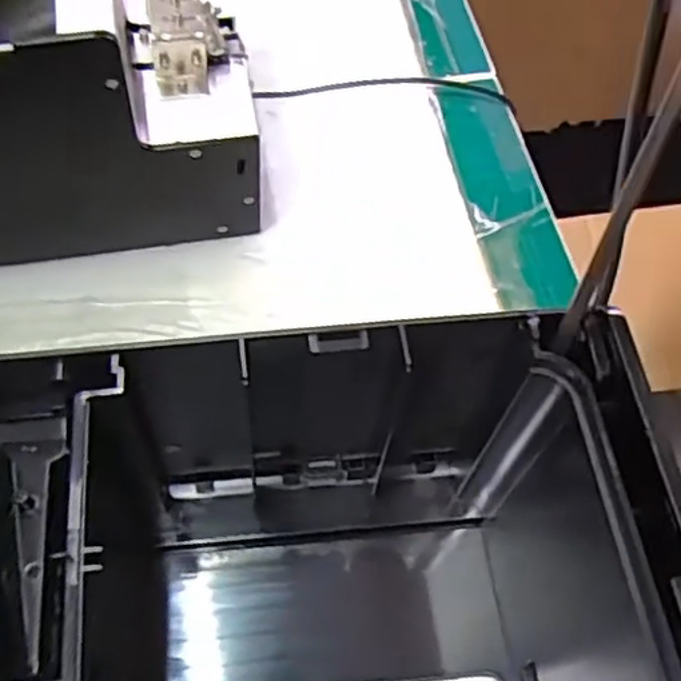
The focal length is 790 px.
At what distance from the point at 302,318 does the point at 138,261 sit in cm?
9.3

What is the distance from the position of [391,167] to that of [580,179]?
38.67 inches

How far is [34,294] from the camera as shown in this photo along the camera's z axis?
0.395m

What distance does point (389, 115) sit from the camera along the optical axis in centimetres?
47.1

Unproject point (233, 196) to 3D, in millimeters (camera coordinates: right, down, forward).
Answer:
(-54, -72, 394)

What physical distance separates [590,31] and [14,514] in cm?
109.8

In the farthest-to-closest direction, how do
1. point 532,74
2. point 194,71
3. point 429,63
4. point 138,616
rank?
point 532,74
point 429,63
point 194,71
point 138,616

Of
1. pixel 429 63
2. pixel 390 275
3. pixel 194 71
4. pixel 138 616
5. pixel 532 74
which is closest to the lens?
pixel 138 616

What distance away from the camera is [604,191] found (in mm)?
1346

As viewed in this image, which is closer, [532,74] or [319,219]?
[319,219]

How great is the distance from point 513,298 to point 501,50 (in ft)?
2.701

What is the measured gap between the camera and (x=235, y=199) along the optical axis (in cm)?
39.6

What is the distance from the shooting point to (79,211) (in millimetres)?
377

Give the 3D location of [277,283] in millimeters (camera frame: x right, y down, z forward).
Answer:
(-34, -30, 413)

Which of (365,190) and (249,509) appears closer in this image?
(249,509)

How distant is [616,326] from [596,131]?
45.26 inches

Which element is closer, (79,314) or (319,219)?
(79,314)

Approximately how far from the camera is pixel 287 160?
45.3 cm

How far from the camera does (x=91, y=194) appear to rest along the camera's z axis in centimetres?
36.9

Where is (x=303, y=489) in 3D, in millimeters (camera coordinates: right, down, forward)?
(-16, 64, 342)

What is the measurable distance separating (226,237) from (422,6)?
0.765 feet

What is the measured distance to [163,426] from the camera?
13.15 inches

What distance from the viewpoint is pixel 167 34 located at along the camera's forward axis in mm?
364
